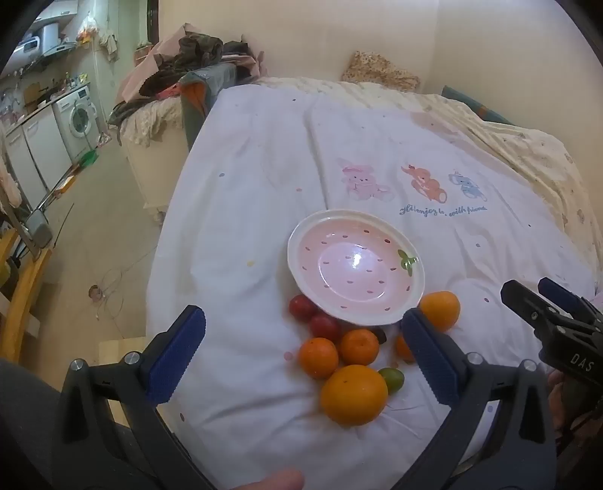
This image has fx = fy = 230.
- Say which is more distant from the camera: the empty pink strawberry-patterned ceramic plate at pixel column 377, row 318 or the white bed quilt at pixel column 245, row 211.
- The white bed quilt is further away.
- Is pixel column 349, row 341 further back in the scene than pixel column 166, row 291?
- No
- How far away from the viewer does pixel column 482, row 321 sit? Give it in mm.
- It's 252 mm away.
